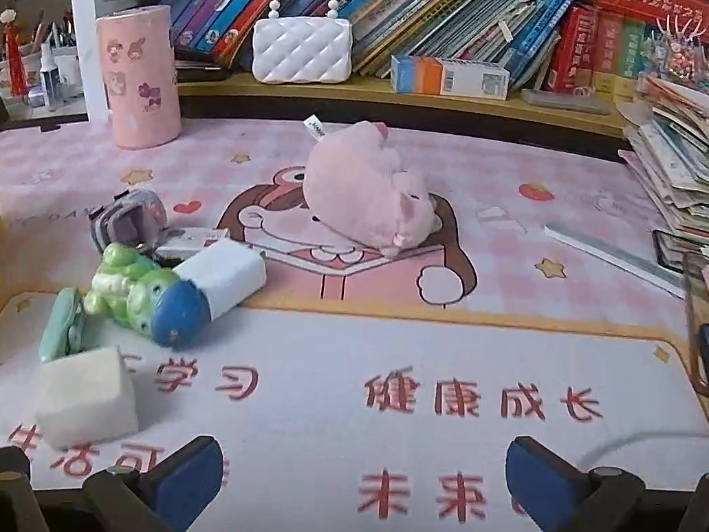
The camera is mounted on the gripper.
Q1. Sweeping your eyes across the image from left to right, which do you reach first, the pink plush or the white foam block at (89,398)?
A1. the white foam block

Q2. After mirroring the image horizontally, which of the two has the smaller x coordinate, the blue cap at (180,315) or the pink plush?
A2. the pink plush

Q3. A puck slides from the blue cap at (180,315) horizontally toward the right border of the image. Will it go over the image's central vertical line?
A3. yes

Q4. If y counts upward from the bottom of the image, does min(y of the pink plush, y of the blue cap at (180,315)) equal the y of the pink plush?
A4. no

